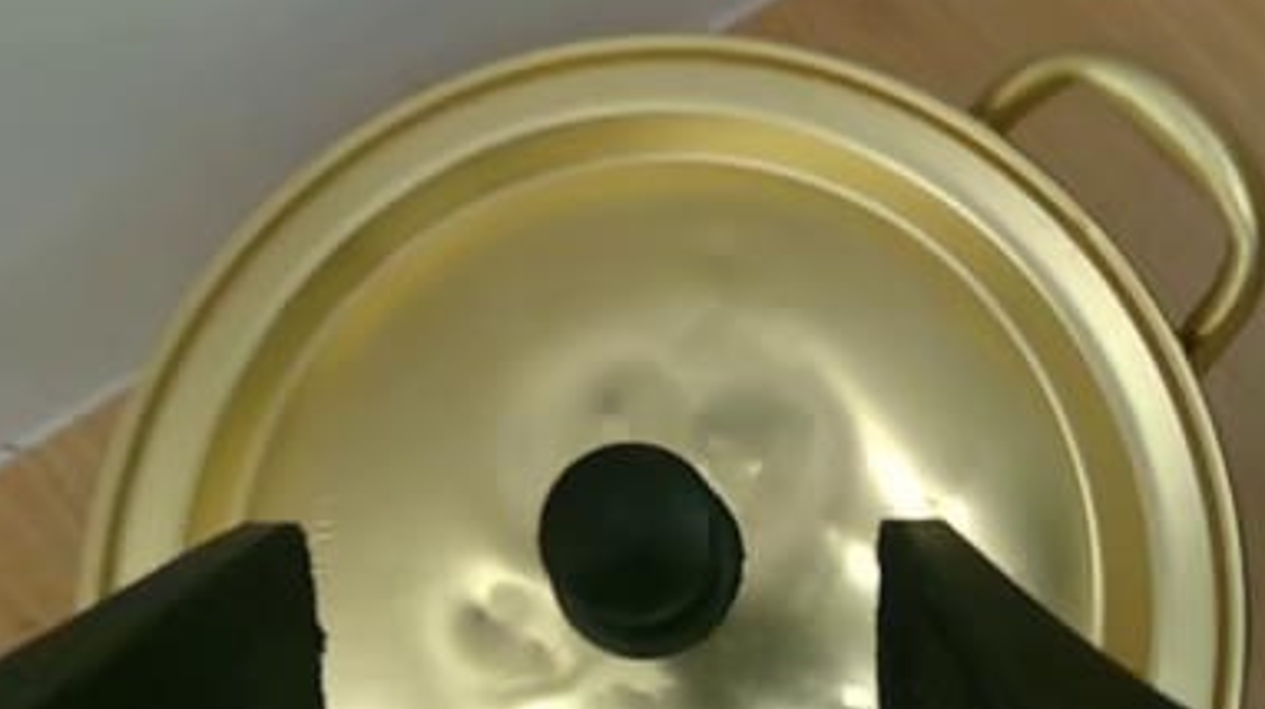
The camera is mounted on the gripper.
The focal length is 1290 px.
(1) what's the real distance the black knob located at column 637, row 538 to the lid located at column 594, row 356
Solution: 1.7 inches.
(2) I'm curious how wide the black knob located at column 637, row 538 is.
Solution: 1.2 inches.
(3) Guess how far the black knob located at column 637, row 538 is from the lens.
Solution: 6.7 inches.
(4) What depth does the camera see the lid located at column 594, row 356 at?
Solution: 8.1 inches.
